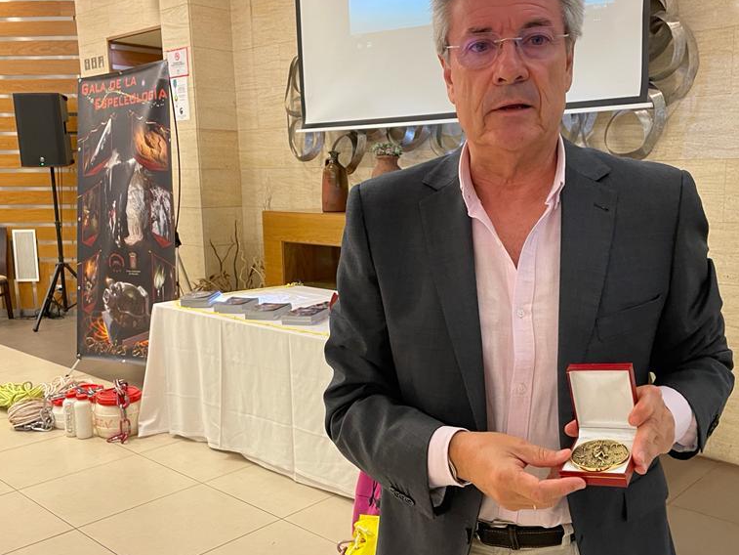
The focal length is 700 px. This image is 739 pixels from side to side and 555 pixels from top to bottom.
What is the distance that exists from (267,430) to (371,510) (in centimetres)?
112

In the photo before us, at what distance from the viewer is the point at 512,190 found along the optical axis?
3.33 ft

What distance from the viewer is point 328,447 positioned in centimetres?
313

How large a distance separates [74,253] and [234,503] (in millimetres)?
5719

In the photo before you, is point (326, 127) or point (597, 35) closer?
point (597, 35)

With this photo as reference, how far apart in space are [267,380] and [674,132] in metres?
2.29

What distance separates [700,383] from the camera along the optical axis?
0.94 m

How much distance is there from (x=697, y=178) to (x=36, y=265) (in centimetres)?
705

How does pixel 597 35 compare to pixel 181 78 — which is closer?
pixel 597 35

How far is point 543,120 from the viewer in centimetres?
93

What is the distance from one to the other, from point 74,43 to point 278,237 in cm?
429

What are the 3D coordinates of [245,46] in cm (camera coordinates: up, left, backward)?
(186, 99, -584)

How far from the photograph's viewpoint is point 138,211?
4.59m

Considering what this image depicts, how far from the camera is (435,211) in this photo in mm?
1006

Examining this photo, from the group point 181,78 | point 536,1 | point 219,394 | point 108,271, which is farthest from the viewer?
point 181,78

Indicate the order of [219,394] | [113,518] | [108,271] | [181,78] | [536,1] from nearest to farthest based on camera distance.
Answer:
[536,1], [113,518], [219,394], [108,271], [181,78]

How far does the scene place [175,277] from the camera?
14.6 ft

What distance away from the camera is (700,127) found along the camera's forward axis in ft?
10.7

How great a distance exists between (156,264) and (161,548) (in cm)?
211

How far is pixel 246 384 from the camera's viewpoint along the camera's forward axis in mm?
3485

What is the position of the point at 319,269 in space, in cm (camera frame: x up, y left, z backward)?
(6, 39, -558)

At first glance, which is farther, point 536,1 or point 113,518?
point 113,518

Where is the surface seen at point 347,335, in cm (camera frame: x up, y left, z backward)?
(-9, 3, -105)
